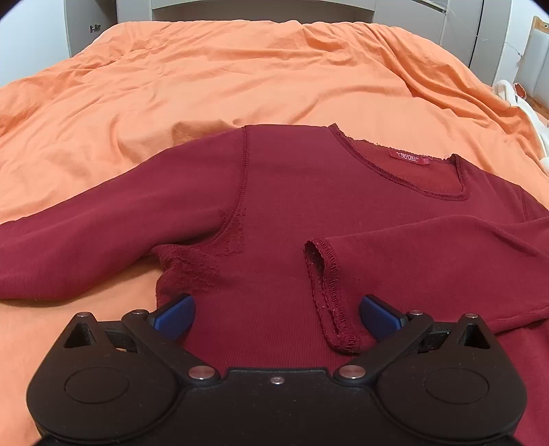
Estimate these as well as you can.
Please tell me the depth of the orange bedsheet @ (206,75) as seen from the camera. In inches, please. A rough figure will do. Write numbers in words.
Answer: Eighteen inches.
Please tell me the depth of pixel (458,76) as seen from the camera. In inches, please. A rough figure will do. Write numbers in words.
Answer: Eighteen inches.
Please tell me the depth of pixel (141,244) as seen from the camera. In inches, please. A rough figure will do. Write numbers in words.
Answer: Six inches.
